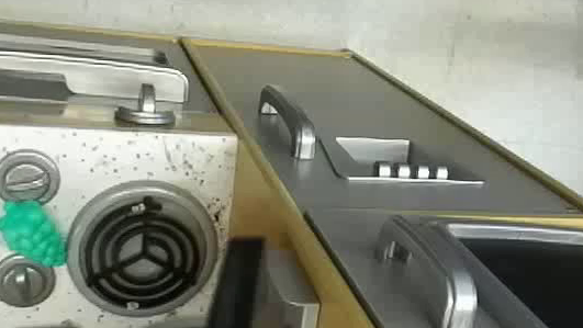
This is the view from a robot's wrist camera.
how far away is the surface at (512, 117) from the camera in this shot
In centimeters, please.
roughly 141.1 cm
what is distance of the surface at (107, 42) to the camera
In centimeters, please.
roughly 90.3 cm
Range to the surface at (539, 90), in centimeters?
roughly 140.8 cm
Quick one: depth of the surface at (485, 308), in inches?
roughly 18.1 in
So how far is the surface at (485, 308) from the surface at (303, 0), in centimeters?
roughly 88.9 cm
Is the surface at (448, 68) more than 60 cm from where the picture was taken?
yep
